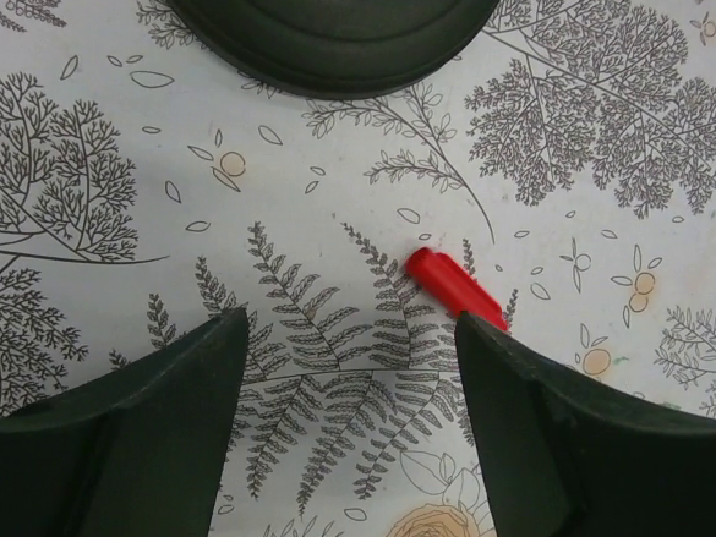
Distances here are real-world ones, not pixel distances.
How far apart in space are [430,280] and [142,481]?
105mm

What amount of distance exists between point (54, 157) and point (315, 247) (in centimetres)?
7.8

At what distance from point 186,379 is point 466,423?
0.375 ft

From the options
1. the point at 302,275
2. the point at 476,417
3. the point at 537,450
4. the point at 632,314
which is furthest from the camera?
the point at 632,314

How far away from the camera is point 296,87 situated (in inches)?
5.53

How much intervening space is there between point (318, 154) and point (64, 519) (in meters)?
0.115

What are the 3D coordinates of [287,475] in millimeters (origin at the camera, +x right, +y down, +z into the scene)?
(-24, 71, 164)

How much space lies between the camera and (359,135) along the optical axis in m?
0.152

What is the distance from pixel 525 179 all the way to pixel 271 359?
0.108m

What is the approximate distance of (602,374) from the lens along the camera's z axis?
0.192 metres

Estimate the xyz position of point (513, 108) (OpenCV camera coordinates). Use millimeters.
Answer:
(54, -55, 164)

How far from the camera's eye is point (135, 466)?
3.09 inches

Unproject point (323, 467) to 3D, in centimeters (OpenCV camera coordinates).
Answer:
(-1.2, 7.0, 16.7)

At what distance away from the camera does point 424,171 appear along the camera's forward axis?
16.0cm

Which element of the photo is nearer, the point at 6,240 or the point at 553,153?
the point at 6,240

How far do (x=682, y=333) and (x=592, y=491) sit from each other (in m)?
0.165

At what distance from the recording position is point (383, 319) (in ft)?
0.539

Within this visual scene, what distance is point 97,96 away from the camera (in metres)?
0.132

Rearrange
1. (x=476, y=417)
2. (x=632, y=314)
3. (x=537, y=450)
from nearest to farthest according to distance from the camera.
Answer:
(x=537, y=450)
(x=476, y=417)
(x=632, y=314)

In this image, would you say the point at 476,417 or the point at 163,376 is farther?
the point at 476,417

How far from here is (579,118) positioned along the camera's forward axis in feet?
0.563

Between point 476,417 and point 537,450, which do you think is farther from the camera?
point 476,417

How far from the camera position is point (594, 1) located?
0.544 feet
